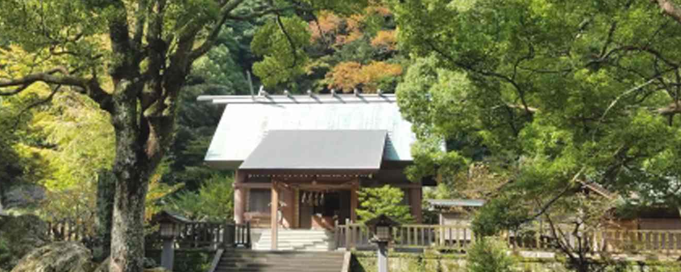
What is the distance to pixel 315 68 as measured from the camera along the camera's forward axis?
3860 centimetres

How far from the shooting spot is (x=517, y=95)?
11.8 metres

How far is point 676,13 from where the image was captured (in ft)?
31.6

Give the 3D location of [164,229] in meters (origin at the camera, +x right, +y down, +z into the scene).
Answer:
(-4.77, 2.54, 18.47)

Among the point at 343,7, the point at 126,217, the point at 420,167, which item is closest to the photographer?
the point at 126,217

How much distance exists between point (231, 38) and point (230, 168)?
577 inches

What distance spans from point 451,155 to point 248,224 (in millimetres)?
8591

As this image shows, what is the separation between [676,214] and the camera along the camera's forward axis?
22.9 meters

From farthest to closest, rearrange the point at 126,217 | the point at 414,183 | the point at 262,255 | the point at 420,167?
the point at 414,183
the point at 262,255
the point at 420,167
the point at 126,217

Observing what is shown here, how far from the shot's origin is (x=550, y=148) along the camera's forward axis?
10316mm

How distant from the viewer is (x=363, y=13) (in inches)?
524

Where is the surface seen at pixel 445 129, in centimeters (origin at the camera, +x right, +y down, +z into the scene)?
(194, -11, 1283)

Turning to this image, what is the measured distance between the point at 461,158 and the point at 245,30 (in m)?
25.2

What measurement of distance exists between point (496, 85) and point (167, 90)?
213 inches

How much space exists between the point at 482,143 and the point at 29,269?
9.37 m

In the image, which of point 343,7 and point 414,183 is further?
point 414,183

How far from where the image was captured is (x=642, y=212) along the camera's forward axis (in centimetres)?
2251

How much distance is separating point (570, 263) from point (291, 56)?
8710mm

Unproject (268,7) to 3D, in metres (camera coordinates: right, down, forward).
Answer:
(-1.35, -2.41, 12.88)

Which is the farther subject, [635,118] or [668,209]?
[668,209]

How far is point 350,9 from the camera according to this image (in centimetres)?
1285

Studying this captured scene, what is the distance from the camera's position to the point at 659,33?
11.8 m
